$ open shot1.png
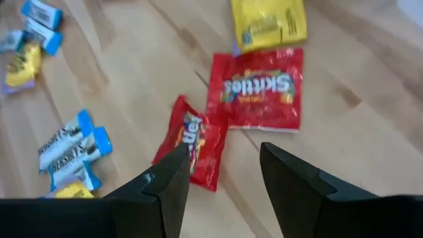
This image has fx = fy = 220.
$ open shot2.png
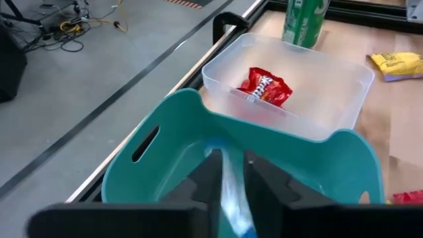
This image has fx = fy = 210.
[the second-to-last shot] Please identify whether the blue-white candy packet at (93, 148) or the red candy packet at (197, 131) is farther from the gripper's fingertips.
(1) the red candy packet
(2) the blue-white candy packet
2
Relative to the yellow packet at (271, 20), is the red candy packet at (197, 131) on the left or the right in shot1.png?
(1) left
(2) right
1
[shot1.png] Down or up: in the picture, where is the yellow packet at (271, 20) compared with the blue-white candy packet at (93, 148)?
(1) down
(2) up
2
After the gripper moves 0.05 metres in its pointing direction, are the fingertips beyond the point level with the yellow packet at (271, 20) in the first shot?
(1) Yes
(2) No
2
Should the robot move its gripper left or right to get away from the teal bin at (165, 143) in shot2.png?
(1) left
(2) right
2
